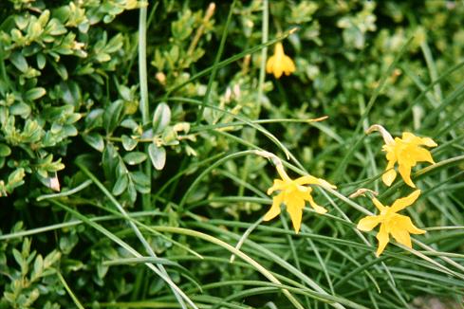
width across the drooping yellow flower at (293, 196): 1.3 inches
